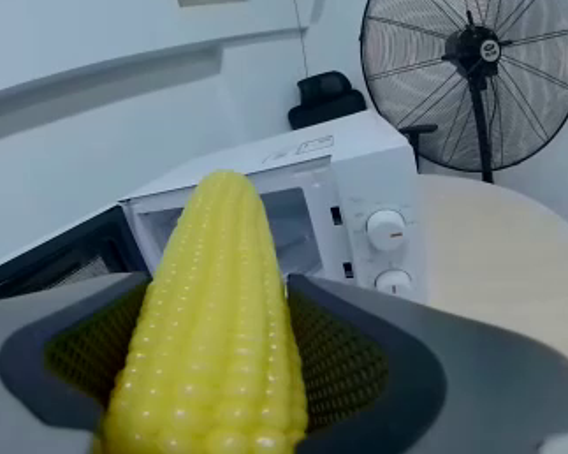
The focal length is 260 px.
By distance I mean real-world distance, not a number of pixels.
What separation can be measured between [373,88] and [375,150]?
722mm

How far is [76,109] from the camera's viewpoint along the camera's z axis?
84.7cm

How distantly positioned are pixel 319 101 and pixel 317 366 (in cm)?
152.0

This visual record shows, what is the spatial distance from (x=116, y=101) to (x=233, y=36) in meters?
0.684

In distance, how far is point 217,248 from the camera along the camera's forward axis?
0.317 ft

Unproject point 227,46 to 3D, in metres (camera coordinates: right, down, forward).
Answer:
(-0.262, -0.925, 1.137)

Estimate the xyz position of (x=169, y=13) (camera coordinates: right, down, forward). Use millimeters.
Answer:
(-493, -963, 868)

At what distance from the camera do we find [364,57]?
765 mm

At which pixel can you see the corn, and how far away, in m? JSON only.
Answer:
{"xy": [206, 359], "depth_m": 0.067}

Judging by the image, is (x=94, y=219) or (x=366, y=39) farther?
(x=366, y=39)

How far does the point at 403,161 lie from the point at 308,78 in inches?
54.37

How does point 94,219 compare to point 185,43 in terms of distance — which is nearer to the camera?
point 94,219

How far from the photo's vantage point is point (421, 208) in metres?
0.269

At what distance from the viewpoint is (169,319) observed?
0.243 feet

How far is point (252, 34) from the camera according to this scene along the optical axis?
116.2cm

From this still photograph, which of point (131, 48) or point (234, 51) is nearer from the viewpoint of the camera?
point (131, 48)

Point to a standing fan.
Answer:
(473, 43)

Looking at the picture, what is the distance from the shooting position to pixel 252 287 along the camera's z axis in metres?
0.089

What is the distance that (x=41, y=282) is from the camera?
277mm
